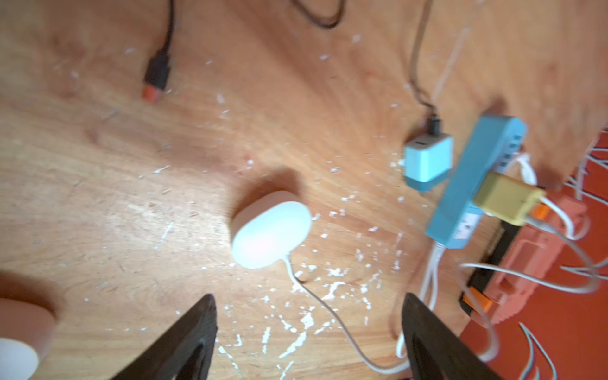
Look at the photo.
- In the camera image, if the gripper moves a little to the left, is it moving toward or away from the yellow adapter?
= away from
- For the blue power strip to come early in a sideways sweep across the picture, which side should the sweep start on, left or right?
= right
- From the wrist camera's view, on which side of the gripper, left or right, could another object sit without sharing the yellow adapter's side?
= left
